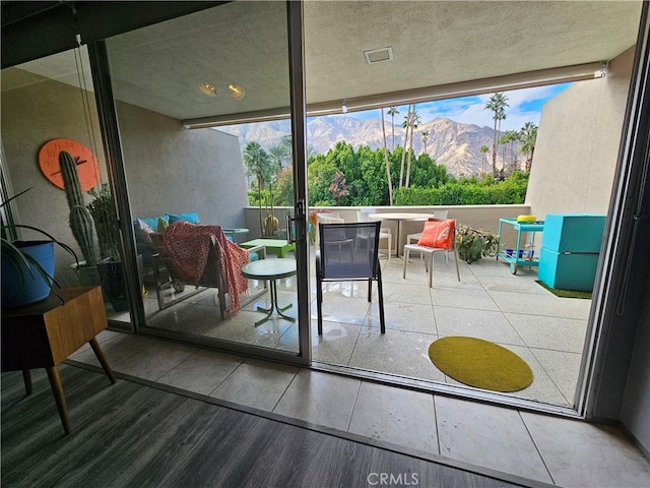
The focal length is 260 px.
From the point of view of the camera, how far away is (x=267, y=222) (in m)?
1.80

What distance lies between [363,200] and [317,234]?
724 cm

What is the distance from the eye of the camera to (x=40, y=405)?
1.54 metres

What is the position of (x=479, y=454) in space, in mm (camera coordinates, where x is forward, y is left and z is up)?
(1183, -707, -962)

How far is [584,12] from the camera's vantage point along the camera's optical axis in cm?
210

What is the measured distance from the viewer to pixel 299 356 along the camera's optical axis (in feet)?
6.01

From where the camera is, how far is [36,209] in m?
2.38

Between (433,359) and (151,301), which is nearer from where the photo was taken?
(433,359)

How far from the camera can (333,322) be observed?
2432 mm

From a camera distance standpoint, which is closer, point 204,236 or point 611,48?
point 204,236

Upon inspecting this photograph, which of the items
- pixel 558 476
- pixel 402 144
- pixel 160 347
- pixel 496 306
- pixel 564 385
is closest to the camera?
pixel 558 476

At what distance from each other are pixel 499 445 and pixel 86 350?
2868mm

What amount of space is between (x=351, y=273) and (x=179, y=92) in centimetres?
190

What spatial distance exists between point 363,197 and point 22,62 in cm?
806

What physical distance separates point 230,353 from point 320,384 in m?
0.79

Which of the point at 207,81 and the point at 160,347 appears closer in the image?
the point at 207,81

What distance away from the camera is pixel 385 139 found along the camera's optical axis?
9.33 m

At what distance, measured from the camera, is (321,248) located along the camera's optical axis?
218 cm

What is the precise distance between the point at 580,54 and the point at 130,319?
5245 millimetres

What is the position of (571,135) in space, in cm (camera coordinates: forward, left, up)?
(385, -366, 161)

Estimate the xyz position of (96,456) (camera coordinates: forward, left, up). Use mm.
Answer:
(1218, 1072, -1001)

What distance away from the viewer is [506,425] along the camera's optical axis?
1.33m

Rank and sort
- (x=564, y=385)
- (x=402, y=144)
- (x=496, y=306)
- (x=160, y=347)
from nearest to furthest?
(x=564, y=385), (x=160, y=347), (x=496, y=306), (x=402, y=144)
